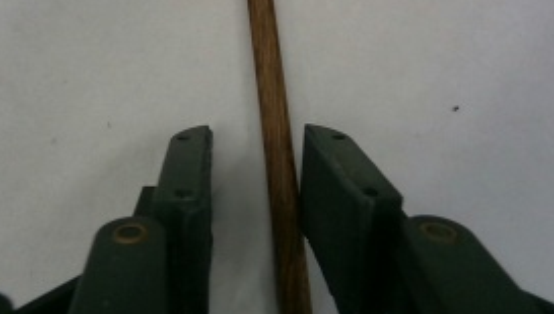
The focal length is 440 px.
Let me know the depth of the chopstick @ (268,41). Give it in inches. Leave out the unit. 4.4
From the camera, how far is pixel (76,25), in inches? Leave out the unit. 4.2
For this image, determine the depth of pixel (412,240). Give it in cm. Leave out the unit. 6.9
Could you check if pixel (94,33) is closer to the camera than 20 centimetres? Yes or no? yes
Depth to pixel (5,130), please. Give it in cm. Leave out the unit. 10.3
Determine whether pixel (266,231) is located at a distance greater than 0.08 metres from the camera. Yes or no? yes
